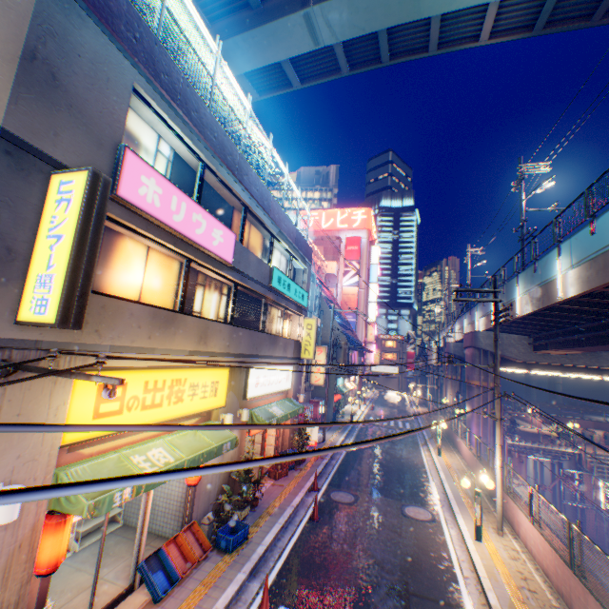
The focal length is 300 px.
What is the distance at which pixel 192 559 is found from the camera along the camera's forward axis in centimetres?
834

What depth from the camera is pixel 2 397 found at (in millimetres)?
4500

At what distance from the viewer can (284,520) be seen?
36.3 feet

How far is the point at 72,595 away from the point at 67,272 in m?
7.90

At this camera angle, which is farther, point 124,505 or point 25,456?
point 124,505

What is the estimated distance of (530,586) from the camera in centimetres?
871

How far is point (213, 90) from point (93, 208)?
6902 millimetres

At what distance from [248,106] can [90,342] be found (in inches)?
392

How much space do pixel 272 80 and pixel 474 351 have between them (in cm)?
2627

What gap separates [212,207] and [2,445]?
8.15 meters

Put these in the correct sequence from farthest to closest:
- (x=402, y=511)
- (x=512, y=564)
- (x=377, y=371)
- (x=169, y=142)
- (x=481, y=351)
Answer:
(x=377, y=371) > (x=481, y=351) > (x=402, y=511) > (x=512, y=564) > (x=169, y=142)

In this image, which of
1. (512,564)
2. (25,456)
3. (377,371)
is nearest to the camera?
(25,456)

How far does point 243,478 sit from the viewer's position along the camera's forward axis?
37.9 feet

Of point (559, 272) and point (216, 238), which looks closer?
point (216, 238)

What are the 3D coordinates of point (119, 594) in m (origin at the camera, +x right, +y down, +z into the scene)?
(-4.29, 6.71, 7.05)

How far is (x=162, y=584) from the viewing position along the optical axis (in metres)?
7.42

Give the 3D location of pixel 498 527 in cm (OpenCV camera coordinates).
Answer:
(724, 835, 1139)

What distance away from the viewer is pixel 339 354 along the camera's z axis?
2233 centimetres

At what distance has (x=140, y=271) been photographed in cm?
759

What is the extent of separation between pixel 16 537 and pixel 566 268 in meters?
18.6

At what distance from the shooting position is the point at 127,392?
6.77 metres

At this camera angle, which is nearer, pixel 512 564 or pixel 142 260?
pixel 142 260

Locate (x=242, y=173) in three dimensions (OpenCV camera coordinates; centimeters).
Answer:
(-224, -470, 1093)
